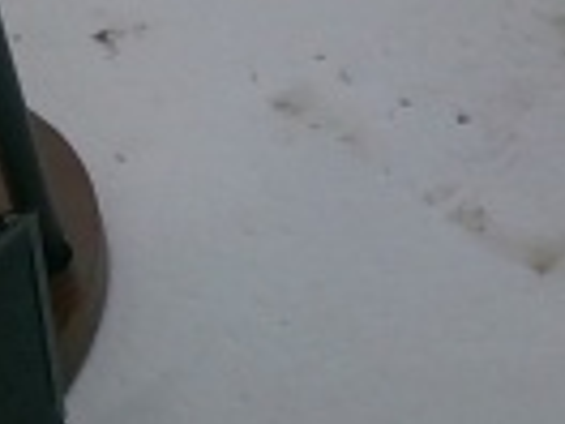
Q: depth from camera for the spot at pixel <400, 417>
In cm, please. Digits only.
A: 15.4
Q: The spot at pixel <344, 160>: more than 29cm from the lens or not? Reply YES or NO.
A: NO
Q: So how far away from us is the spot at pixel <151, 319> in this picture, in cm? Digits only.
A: 17.1
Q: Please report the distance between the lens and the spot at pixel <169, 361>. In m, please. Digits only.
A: 0.164
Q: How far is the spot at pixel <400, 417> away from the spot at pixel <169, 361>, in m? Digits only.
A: 0.041
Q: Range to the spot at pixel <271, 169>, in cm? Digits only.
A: 19.7
